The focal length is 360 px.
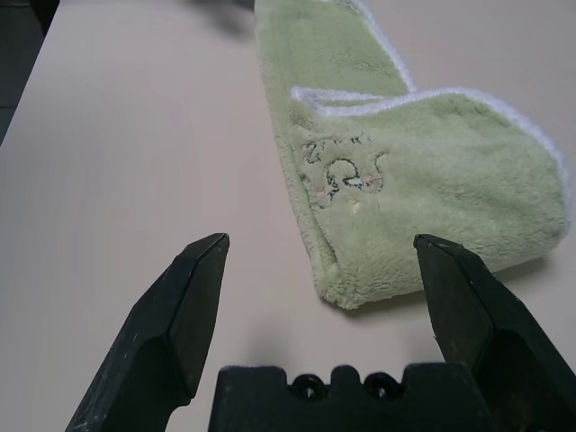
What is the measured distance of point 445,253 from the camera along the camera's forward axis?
0.103 metres

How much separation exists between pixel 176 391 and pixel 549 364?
82mm

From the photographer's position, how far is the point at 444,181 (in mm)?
183

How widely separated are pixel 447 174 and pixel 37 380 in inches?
8.82

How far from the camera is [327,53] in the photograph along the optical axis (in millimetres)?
335

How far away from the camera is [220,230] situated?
0.706 ft

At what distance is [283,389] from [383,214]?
5.18 inches

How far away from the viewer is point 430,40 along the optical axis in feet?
1.234

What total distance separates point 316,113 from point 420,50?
201 millimetres

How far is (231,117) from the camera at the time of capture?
274 millimetres

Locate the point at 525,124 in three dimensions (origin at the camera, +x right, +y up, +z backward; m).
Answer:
(0.137, 0.052, -0.197)

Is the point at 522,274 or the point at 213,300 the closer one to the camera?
the point at 213,300

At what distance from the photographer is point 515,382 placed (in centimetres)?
7.5

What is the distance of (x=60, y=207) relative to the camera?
216 mm

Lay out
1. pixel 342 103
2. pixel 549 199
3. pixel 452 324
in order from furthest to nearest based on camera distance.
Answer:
pixel 342 103
pixel 549 199
pixel 452 324

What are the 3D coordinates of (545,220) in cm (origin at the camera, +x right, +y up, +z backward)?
(13.1, -0.2, -17.4)

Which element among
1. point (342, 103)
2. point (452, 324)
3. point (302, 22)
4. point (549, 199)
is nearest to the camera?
point (452, 324)

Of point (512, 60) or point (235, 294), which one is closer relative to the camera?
point (235, 294)

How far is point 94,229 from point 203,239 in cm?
12.7

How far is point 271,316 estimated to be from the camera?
18.8 cm

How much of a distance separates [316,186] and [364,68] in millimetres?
173

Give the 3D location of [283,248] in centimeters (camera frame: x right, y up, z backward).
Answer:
(0.1, -1.9, -21.2)

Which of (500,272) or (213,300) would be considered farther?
(500,272)
